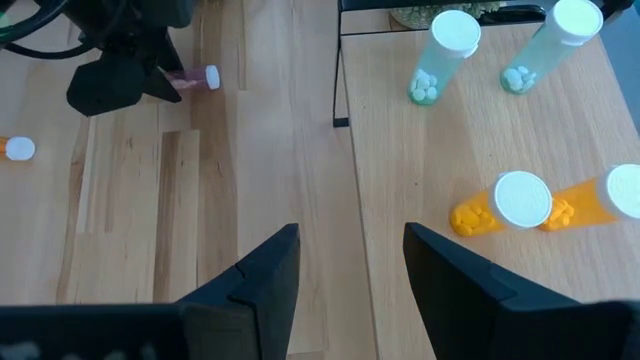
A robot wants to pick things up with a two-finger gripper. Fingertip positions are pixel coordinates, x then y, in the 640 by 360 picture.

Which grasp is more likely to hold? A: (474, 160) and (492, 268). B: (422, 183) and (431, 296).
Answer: A

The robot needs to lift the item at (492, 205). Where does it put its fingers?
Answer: [[469, 170], [510, 254]]

